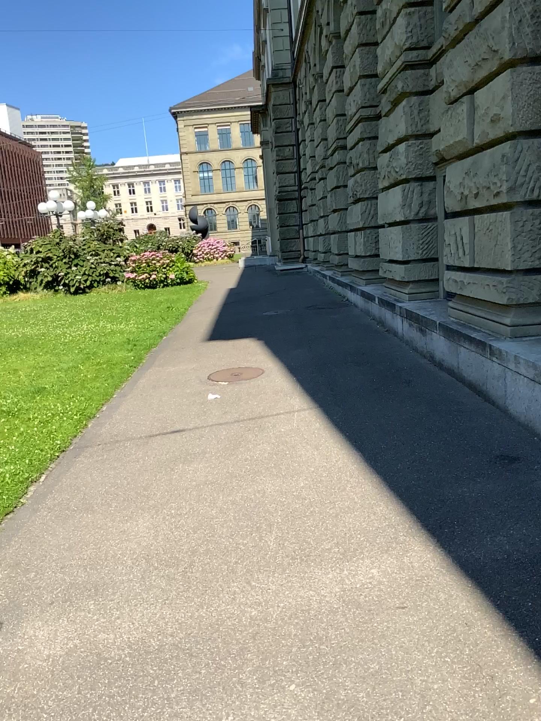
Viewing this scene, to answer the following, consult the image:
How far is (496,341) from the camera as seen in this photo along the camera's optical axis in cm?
488

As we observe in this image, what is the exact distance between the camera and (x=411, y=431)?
447 centimetres

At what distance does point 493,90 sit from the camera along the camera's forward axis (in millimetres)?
4707

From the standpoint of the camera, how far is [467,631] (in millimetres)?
2268

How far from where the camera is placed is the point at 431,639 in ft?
7.38

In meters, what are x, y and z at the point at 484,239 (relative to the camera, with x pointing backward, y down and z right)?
(-4.93, -0.93, 1.77)

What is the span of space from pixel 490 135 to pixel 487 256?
0.94 metres

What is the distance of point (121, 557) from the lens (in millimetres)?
3111

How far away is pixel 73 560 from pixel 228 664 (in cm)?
123

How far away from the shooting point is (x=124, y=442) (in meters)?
4.94

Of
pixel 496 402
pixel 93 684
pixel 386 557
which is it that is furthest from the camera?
pixel 496 402

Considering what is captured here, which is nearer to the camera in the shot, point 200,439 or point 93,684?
point 93,684

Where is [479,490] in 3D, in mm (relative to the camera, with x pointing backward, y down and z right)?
(-3396, 779, 1188)

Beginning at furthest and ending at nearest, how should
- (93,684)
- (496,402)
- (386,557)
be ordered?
1. (496,402)
2. (386,557)
3. (93,684)

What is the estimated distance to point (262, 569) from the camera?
2885 millimetres

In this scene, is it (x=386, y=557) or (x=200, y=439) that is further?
(x=200, y=439)

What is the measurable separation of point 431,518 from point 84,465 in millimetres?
2593

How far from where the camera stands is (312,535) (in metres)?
3.16

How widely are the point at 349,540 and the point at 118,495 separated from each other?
1622 mm

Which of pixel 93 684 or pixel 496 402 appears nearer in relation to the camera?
pixel 93 684

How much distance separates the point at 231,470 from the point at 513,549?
1.96 meters

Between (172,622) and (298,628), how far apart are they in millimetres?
545

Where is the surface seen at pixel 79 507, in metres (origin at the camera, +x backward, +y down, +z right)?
(-3.76, 0.97, -1.19)
